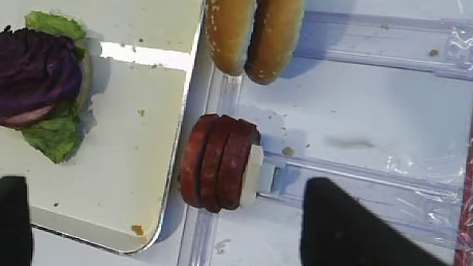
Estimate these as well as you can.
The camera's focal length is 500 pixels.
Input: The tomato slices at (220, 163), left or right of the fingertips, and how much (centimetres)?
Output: right: 3.6 centimetres
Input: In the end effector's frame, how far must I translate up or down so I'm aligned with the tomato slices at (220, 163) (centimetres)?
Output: down: 9.7 centimetres
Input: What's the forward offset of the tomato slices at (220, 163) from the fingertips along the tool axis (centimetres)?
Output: 18.2 centimetres
